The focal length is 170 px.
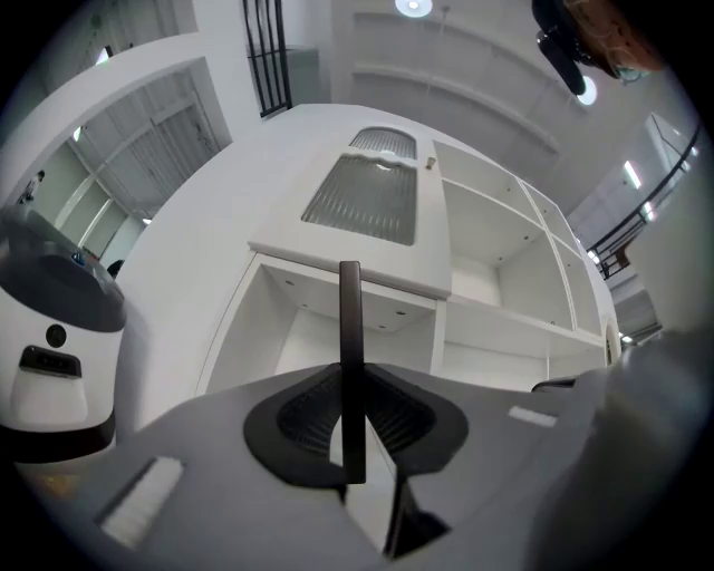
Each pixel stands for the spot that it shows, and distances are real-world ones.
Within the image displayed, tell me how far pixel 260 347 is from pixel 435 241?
34.5cm

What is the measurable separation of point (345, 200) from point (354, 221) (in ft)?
0.177

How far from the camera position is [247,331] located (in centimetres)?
22.1

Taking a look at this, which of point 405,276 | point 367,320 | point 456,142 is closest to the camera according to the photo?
point 405,276

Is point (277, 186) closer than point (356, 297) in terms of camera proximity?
No

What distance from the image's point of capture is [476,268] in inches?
20.88

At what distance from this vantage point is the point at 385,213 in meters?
0.261

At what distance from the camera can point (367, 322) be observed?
14.41 inches

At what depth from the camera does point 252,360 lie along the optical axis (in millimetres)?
249

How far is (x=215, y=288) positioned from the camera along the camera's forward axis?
1.457 ft

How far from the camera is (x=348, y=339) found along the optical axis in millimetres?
119

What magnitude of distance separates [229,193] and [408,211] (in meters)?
0.851

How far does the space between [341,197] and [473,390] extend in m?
0.299

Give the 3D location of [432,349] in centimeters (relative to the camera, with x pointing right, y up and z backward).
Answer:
(9.5, -8.2, -18.7)

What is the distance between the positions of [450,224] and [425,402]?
0.523 m

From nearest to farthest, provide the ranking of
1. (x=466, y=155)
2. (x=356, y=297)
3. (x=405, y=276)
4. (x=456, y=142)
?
(x=356, y=297) → (x=405, y=276) → (x=466, y=155) → (x=456, y=142)

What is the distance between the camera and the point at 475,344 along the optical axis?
0.386m

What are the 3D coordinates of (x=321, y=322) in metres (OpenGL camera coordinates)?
(-0.084, -0.103, -0.417)

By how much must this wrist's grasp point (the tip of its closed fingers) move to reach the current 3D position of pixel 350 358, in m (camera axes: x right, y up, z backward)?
(-0.011, -0.001, -0.004)

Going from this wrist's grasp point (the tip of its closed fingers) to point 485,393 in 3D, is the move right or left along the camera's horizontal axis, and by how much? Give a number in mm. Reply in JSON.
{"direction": "right", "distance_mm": 45}

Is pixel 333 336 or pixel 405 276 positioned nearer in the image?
pixel 405 276

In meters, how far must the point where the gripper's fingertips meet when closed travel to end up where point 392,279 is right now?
0.122

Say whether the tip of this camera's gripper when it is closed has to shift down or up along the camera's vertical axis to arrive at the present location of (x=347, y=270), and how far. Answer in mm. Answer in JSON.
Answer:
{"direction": "up", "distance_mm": 63}

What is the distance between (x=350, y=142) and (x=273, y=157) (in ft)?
2.310

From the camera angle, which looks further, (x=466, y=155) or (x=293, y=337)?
(x=466, y=155)

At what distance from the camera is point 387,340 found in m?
0.402

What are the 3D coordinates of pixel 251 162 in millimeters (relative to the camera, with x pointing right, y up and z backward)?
(-608, 713, -775)
